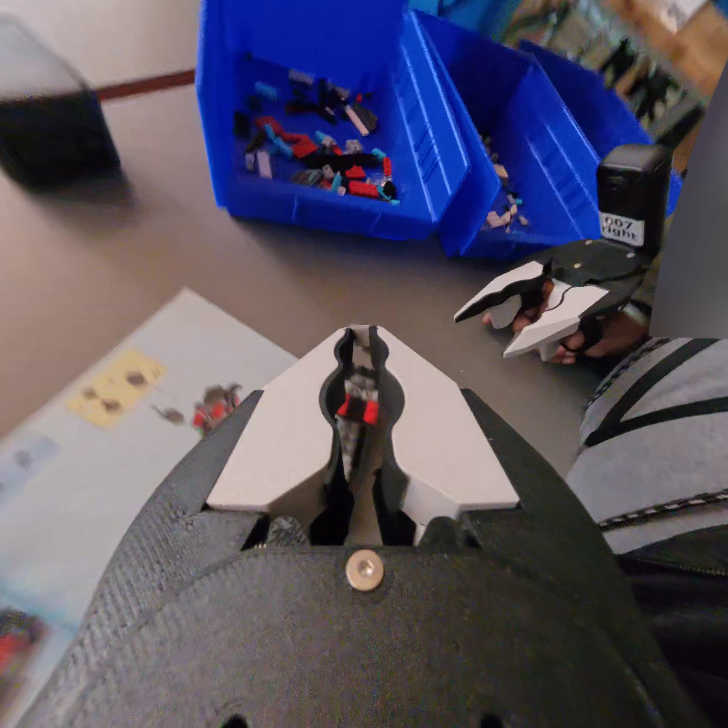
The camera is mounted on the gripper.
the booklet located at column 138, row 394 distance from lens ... 204 mm
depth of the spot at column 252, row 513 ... 63 mm
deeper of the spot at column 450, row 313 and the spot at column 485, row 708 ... The spot at column 450, row 313
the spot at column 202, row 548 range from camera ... 57 mm
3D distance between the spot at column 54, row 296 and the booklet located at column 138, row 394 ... 91 mm
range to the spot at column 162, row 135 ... 292 mm
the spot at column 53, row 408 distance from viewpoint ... 186 mm
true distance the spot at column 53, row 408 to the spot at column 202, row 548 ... 205 mm
